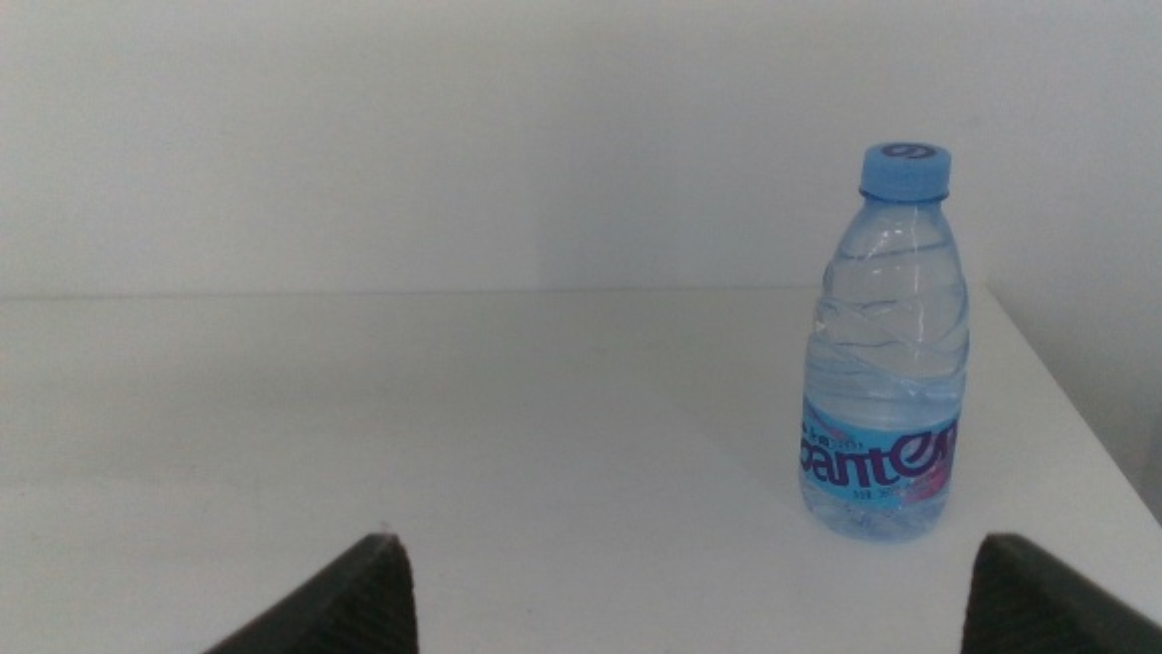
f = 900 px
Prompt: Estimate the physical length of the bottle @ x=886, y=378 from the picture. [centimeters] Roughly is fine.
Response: 17 cm

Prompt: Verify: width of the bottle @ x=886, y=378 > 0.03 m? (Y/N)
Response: Y

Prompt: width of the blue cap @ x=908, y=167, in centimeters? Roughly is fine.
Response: 3 cm

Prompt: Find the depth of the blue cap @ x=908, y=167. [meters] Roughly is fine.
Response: 0.34 m

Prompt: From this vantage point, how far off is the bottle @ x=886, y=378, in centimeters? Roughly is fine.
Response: 36 cm

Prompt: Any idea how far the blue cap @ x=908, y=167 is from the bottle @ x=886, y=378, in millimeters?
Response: 83 mm

